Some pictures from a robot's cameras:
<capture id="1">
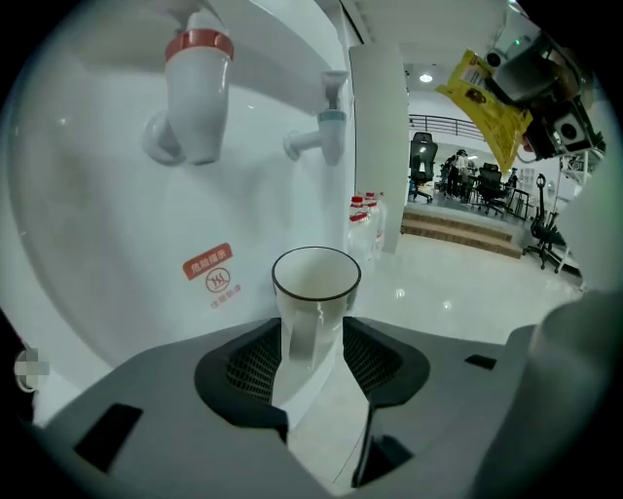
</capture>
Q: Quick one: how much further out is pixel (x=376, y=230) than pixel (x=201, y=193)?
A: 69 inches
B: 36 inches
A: B
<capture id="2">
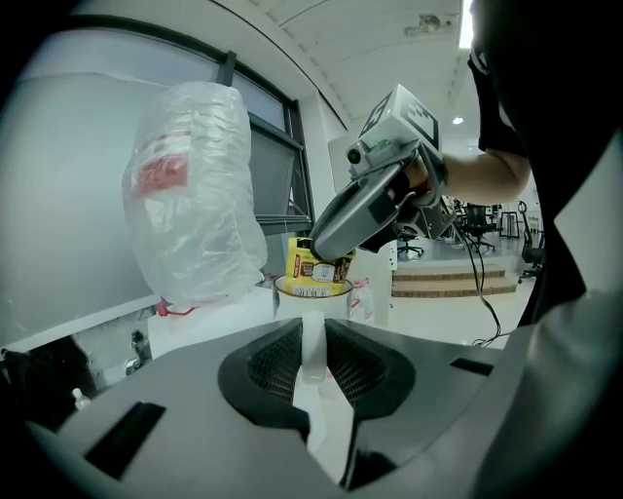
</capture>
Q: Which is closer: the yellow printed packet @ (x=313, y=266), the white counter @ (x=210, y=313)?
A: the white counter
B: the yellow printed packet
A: B
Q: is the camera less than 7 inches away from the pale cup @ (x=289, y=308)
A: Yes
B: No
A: A
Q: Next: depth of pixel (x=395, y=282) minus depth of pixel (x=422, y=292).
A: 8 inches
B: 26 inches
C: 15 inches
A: C
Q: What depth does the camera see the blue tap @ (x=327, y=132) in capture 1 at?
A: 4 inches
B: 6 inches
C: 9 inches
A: A
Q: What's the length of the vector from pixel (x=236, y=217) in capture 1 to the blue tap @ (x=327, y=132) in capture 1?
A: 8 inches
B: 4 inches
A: B
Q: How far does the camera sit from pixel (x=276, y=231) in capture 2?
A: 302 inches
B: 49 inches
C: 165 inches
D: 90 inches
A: B
